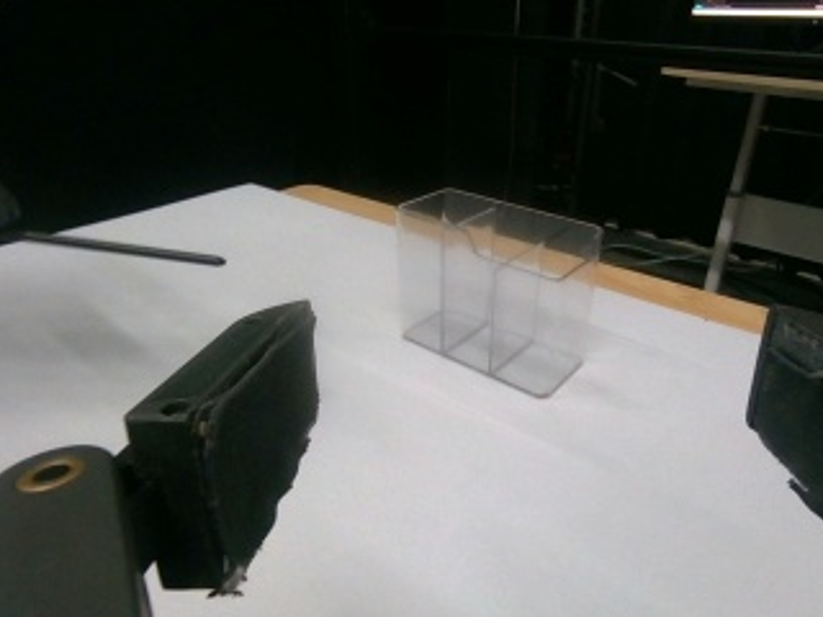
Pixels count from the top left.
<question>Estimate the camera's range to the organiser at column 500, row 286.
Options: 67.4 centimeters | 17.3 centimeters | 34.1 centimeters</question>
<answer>34.1 centimeters</answer>
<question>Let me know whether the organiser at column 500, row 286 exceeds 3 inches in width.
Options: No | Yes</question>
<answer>Yes</answer>
